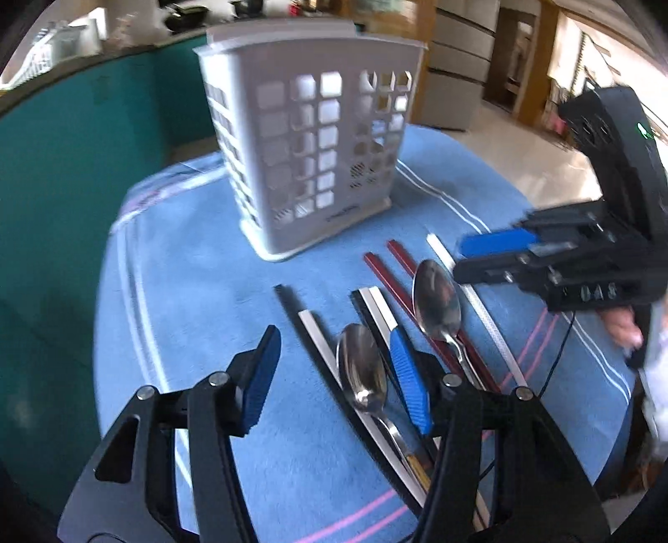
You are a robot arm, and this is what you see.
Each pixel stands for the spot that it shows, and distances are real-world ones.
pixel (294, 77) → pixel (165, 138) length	163 centimeters
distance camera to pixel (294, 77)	10 centimeters
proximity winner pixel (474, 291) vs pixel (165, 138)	Pixel (474, 291)
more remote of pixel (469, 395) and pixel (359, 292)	Pixel (359, 292)
